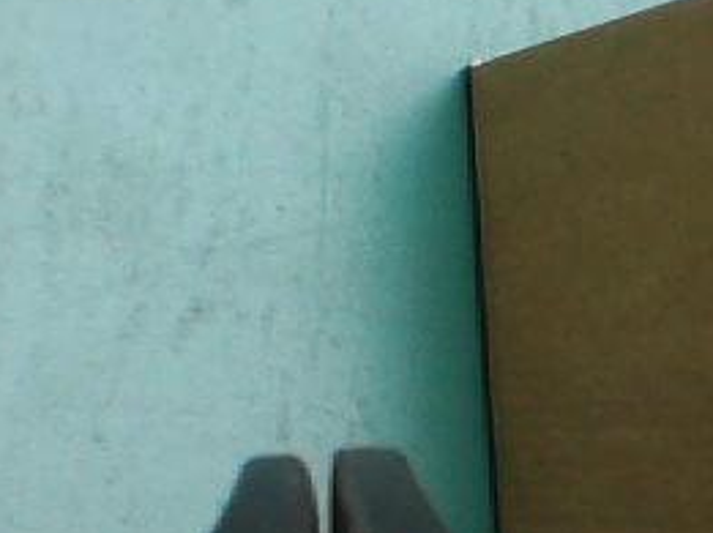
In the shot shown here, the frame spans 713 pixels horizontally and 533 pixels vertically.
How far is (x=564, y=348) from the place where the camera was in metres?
0.318

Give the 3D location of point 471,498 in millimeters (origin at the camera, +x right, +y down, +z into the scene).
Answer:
(28, 56, 333)

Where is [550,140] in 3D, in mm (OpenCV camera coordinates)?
(46, -30, 323)

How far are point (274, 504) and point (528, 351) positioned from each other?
227 mm

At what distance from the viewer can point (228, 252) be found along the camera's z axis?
0.310m

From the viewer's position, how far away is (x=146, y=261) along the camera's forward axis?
0.985ft

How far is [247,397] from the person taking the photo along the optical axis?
0.308 m

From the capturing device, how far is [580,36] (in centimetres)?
31.7

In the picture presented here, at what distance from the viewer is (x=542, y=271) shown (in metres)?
0.324

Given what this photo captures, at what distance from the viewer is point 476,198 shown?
1.136ft

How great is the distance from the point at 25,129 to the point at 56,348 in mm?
48

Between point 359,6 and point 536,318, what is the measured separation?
3.53 inches

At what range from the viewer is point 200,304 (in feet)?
1.002

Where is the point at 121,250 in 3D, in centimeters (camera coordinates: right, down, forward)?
(-5.2, -0.4, 29.8)

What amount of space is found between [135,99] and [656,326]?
126 millimetres

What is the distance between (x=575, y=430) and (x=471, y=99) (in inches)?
3.53

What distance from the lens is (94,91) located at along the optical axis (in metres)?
0.300

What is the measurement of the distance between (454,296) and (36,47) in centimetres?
11.9
